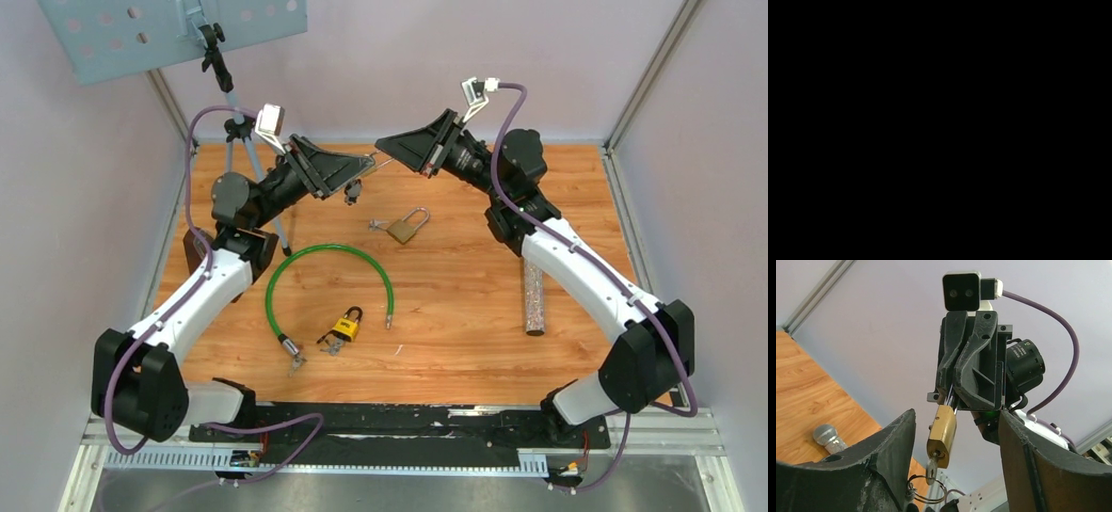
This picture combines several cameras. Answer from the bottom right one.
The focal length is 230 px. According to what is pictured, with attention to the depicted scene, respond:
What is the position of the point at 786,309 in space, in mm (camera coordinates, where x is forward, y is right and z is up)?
(753, -500, 243)

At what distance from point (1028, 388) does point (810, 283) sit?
755 mm

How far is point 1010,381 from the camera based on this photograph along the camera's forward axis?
0.307 metres

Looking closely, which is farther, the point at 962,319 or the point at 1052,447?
the point at 962,319

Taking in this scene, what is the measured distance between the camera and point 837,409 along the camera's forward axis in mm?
713

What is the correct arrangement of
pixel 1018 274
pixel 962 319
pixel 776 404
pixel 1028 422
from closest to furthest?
pixel 962 319 < pixel 1028 422 < pixel 776 404 < pixel 1018 274

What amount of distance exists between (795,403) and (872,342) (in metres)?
0.317

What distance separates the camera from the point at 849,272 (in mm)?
769

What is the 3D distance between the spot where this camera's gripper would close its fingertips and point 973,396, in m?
0.031

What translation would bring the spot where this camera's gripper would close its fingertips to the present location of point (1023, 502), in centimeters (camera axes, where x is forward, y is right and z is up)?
(-6.0, 2.3, -2.8)

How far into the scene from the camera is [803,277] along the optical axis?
69.2cm

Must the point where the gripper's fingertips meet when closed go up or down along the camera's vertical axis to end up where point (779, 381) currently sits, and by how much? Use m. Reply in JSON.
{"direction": "up", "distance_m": 0.030}

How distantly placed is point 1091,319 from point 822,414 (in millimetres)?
870

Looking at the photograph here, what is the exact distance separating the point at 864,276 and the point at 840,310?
140mm

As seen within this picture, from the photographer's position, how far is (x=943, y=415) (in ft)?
0.437

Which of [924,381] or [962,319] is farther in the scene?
[924,381]

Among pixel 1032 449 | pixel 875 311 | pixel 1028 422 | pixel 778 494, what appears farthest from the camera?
pixel 875 311

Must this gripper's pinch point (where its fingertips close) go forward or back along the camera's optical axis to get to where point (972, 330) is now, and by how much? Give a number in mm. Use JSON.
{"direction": "forward", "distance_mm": 79}

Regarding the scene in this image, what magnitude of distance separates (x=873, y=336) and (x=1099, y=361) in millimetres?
786

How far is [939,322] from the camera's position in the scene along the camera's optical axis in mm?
772

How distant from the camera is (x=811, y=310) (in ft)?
2.656

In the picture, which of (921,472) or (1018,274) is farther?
(921,472)

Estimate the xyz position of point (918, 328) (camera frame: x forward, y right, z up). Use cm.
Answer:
(78.8, -8.6, 19.7)

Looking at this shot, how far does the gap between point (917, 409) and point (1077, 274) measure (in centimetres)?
70.1

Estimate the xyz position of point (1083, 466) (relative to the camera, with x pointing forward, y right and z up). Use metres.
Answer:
(0.061, 0.039, -0.023)

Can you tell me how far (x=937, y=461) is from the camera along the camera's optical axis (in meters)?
0.132

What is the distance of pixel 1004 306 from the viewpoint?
728mm
